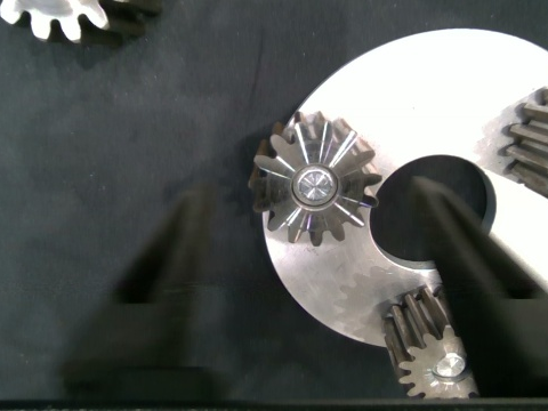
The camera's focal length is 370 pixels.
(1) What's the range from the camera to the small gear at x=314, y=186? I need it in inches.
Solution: 4.8 in.
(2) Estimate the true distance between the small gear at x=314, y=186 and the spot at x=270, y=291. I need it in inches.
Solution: 2.9 in.
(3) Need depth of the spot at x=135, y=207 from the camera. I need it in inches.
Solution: 6.4 in.
